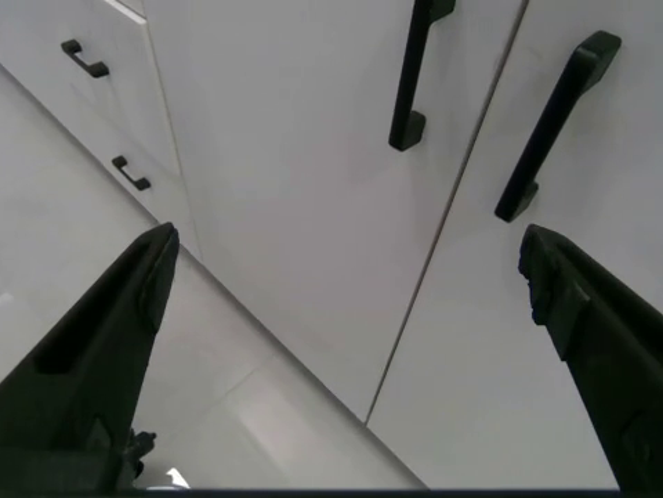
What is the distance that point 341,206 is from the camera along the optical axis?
0.38 metres

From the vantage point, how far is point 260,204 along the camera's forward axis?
49.3 cm

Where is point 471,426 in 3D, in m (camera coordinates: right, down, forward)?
(0.124, 0.158, 0.402)

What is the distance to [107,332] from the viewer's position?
0.287ft

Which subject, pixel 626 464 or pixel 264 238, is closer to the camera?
pixel 626 464

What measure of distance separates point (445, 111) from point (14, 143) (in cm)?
122.1

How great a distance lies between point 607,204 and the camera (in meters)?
0.21

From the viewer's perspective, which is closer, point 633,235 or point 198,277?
point 633,235

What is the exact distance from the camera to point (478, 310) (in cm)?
31.8

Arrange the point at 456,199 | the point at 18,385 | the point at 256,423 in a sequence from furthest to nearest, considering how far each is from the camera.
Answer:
the point at 256,423
the point at 456,199
the point at 18,385

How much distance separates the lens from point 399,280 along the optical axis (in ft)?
1.22

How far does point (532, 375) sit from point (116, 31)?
0.57m

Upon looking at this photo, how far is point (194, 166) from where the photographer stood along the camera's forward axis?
1.910ft

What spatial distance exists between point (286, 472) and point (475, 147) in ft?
1.97

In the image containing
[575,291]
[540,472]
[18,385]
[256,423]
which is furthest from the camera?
[256,423]

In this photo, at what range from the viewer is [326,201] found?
39.3 centimetres

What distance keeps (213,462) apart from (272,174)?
49.3cm

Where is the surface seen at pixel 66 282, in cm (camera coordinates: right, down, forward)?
(-52.7, 6.8, 87.9)

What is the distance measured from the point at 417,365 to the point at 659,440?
0.35 m

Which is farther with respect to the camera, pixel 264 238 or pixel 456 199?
pixel 264 238

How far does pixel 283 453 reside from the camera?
69.8cm

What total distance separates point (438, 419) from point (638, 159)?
32.3 cm

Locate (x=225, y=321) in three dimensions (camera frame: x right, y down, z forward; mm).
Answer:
(-198, 135, 832)
